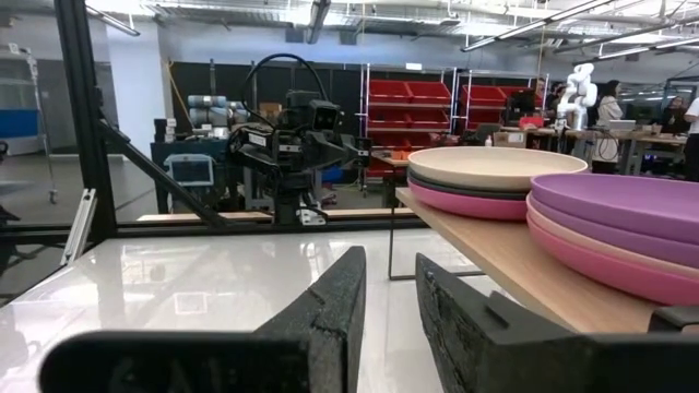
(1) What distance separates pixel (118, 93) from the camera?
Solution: In camera coordinates, pixel (118, 93) has a depth of 429.6 cm.
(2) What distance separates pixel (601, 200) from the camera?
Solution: In camera coordinates, pixel (601, 200) has a depth of 29.6 cm.
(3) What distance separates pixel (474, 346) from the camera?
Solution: In camera coordinates, pixel (474, 346) has a depth of 6.5 cm.
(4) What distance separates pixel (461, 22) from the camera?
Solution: In camera coordinates, pixel (461, 22) has a depth of 467.2 cm.
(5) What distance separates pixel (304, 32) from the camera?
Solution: In camera coordinates, pixel (304, 32) has a depth of 468.6 cm.
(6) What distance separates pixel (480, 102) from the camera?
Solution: In camera coordinates, pixel (480, 102) has a depth of 425.2 cm.
